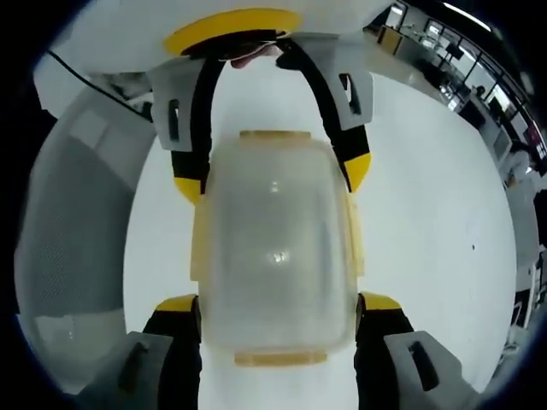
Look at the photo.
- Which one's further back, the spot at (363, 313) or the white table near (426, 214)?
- It would be the white table near (426, 214).
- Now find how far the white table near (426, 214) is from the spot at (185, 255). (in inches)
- I get 13.2 inches.
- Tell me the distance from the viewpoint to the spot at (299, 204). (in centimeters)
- Roughly 17.4 centimeters from the viewpoint.
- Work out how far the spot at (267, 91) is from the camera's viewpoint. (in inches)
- I'd say 10.8 inches.
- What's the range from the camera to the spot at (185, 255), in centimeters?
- 17.9 centimeters, roughly.
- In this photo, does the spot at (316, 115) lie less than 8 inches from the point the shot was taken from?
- no
